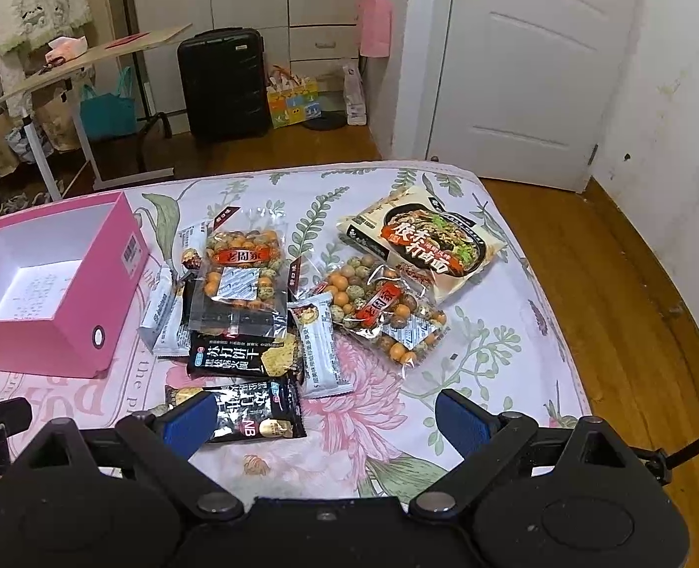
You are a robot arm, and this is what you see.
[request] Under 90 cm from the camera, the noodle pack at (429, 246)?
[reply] Yes.
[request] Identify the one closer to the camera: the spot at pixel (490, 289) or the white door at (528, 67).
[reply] The spot at pixel (490, 289) is nearer.
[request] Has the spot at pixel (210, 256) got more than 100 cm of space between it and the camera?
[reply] No.
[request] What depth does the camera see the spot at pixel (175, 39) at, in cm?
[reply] The depth is 131.5 cm.
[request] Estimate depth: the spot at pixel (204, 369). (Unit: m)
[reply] 0.337 m or so.
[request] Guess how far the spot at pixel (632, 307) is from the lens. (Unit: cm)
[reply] Estimated at 109.3 cm.
